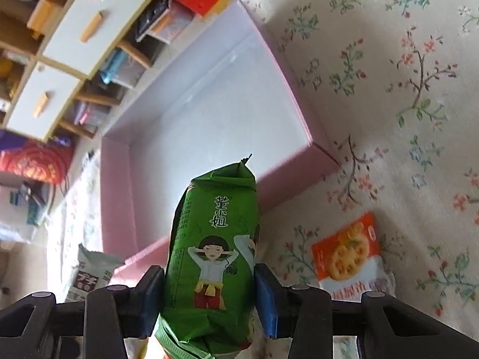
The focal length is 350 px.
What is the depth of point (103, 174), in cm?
41.3
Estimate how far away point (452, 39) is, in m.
0.18
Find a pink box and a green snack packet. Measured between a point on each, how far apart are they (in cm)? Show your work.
Pink box: at (224, 103), depth ~ 34.8 cm
Green snack packet: at (209, 286), depth ~ 11.7 cm
Gap in the image plane ~ 12.4 cm
Depth gap = 34.8 - 11.7 = 23.1 cm
Total distance = sqrt(gap in the image plane**2 + depth gap**2) = sqrt(12.4**2 + 23.1**2) = 26.2 cm
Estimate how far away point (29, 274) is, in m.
1.80
